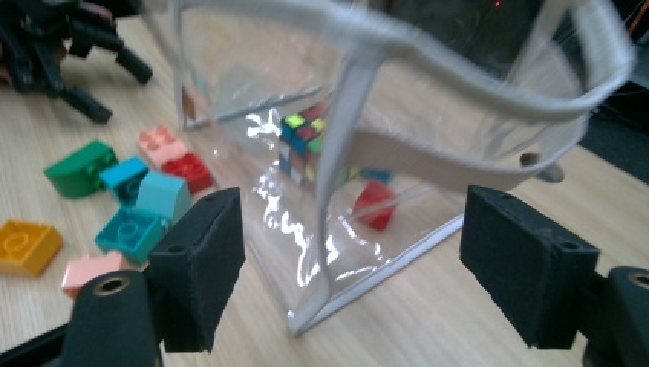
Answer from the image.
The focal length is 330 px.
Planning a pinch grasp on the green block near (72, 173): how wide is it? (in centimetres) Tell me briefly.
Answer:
Best guess: 3.5 centimetres.
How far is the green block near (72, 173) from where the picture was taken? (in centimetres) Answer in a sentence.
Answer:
That's 26.1 centimetres.
